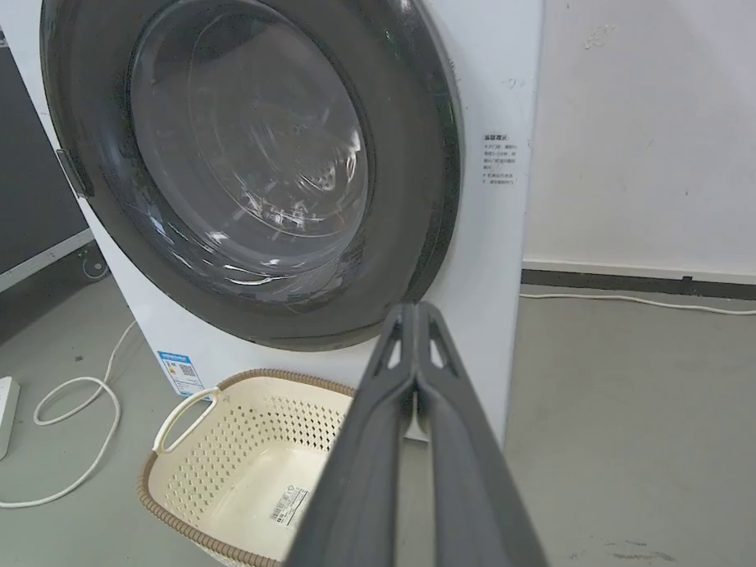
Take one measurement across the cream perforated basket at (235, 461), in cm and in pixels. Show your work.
Actual span ≈ 25.2 cm
Endpoints: (200, 545), (274, 370)
Apparent span = √((274 - 200)² + (545 - 370)²) = 190 px
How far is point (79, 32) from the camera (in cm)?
39.5
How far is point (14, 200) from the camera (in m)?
0.967
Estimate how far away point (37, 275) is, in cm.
128.7
